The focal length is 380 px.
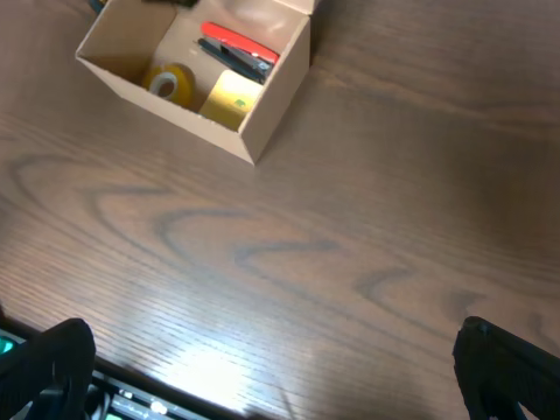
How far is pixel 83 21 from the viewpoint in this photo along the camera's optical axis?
18.96 inches

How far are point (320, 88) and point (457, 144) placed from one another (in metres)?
0.167

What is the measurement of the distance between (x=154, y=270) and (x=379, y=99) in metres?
0.322

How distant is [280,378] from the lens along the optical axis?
0.396m

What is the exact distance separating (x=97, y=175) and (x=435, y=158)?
39.2cm

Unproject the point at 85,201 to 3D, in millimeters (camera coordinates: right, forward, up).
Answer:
(-231, 441, 10)

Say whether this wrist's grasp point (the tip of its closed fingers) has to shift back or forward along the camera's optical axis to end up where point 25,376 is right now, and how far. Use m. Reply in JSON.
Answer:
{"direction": "back", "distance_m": 0.022}

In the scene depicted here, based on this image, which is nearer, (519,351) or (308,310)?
(519,351)

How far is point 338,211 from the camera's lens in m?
0.421

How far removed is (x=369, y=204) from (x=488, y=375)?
347mm

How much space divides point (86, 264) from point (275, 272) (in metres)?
0.219

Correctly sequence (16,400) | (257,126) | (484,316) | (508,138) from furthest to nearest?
(508,138) > (484,316) > (257,126) > (16,400)

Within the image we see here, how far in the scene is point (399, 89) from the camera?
439 millimetres

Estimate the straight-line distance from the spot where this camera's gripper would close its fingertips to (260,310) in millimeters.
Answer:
323

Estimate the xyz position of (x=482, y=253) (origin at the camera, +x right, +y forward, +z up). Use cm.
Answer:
(21.3, 40.3, -4.6)

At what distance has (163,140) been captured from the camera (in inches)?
17.62

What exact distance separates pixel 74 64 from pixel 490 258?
544 mm

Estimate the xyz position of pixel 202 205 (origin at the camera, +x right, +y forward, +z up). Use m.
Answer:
(-0.089, 0.431, 0.005)

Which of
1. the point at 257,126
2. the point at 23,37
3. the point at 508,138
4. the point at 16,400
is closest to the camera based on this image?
the point at 16,400

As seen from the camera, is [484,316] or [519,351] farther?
[484,316]

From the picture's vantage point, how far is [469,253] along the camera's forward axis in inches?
15.91

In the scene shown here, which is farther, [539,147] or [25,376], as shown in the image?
[539,147]

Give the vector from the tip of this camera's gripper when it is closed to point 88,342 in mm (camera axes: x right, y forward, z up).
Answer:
(-47, 1, 0)

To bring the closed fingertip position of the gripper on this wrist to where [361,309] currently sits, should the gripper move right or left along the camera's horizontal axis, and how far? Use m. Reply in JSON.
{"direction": "right", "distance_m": 0.088}

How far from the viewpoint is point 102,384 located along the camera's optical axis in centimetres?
39.2

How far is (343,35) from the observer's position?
0.455 meters

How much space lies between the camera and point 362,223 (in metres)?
0.417
